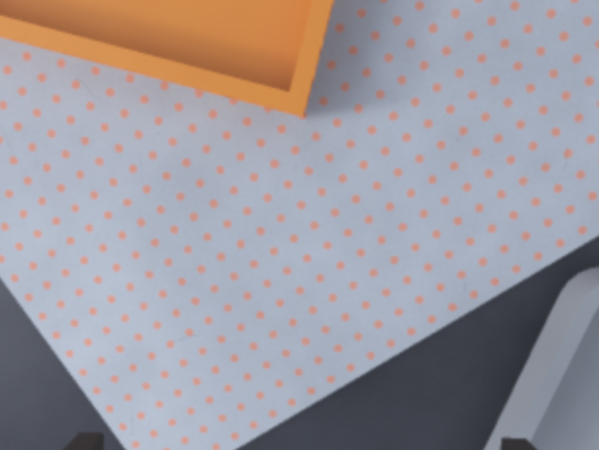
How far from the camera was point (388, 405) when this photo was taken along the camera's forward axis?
209mm

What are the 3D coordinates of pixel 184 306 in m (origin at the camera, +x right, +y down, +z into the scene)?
(-0.039, 0.028, 0.204)

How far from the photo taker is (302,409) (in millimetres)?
208

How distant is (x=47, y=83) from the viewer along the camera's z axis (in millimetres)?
195

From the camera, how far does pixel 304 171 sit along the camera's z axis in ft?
0.65

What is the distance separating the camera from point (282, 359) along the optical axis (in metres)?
0.20

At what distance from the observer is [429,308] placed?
20.2 cm

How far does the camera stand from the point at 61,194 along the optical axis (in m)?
0.20

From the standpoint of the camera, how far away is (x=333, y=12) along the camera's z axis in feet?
0.62

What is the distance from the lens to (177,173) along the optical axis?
7.78 inches

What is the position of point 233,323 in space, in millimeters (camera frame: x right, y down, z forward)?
(-23, 34, 204)

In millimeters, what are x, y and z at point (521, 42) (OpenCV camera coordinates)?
(69, -57, 190)
